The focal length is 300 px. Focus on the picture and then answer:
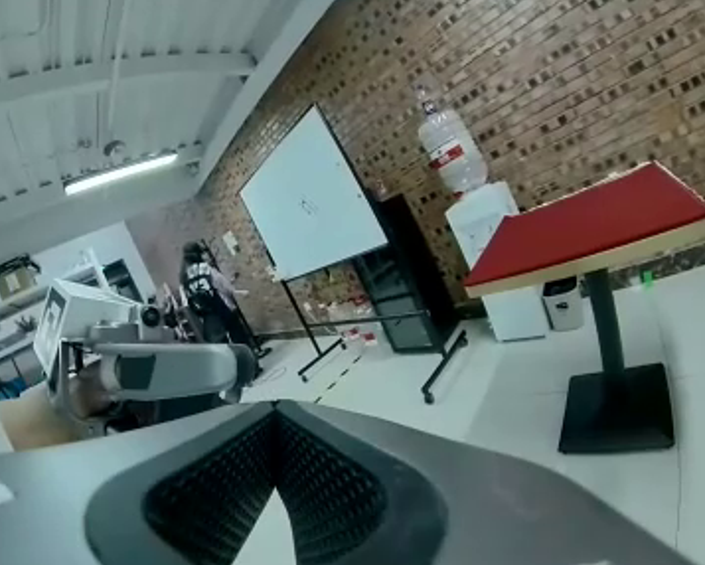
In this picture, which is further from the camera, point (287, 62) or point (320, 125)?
point (287, 62)

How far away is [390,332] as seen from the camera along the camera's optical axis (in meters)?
2.260

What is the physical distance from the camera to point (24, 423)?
0.140 meters

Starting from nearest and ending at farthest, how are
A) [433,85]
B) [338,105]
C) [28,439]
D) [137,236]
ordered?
[28,439], [433,85], [338,105], [137,236]

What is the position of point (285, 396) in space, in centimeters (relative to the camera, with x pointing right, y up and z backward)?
(-53.4, -96.5, -240.5)

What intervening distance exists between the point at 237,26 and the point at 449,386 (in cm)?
306.9

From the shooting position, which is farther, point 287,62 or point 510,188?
point 287,62

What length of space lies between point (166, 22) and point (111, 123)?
92.5 centimetres

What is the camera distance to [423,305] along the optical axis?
1994 millimetres

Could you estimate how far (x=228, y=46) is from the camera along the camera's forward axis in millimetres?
2034

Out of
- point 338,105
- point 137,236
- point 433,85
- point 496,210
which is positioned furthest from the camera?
point 137,236

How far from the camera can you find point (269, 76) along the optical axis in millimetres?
2249

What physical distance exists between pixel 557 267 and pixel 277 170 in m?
1.787

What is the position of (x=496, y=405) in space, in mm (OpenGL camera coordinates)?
(694, -577, -1369)

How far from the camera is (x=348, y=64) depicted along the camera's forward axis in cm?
186.3

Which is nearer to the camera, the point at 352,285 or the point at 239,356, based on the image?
the point at 239,356

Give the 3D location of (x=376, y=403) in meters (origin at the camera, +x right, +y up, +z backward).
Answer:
(0.163, -0.747, -1.826)

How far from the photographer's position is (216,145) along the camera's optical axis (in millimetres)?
3120

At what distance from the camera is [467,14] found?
134.1cm

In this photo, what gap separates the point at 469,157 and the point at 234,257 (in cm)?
339.5

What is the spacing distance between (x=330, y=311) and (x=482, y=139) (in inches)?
67.74

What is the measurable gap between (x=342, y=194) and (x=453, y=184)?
0.621 meters

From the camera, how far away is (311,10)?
174.2 cm
